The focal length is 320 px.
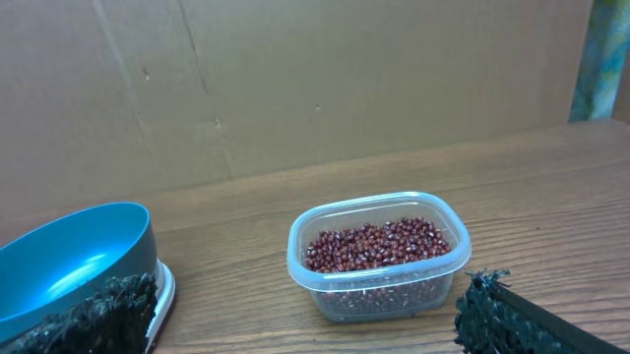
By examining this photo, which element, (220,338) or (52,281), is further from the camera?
(52,281)

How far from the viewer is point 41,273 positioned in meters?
0.35

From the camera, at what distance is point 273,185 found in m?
0.60

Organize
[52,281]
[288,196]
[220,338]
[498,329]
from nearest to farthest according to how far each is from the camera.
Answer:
[498,329], [220,338], [52,281], [288,196]

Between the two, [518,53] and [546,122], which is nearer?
[518,53]

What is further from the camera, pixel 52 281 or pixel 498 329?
pixel 52 281

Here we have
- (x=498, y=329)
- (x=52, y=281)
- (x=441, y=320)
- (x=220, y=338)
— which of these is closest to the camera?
(x=498, y=329)

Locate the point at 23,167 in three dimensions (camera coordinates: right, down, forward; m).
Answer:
(-0.585, -0.016, 0.639)

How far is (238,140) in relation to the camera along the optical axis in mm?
625

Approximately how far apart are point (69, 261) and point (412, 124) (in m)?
0.57

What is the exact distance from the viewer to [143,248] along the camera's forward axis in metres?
0.31

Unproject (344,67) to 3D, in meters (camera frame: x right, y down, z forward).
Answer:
(0.057, -0.194, 0.572)

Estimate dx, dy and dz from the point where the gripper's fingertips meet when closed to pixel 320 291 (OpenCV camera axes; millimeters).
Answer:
(7, 60, 165)

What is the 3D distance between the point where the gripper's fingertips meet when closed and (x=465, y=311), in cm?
4.7

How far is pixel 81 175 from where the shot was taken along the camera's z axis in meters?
0.65

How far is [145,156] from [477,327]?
672mm

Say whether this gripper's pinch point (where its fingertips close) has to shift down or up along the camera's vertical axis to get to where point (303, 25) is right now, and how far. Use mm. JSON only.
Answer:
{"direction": "up", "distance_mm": 291}

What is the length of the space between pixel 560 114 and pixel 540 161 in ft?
0.63

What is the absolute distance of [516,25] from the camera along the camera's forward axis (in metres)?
0.55

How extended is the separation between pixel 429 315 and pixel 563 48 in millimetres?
562

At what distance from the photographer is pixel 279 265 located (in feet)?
1.28

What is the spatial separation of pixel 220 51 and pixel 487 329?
0.58 metres

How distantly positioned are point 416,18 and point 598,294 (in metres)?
0.46

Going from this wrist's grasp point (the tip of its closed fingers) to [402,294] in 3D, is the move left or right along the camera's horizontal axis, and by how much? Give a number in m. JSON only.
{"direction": "right", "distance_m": 0.076}

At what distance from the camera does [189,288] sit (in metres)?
0.38

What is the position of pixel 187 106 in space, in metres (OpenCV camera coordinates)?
(-0.234, -0.129, 0.596)

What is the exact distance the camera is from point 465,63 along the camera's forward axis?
22.51 inches
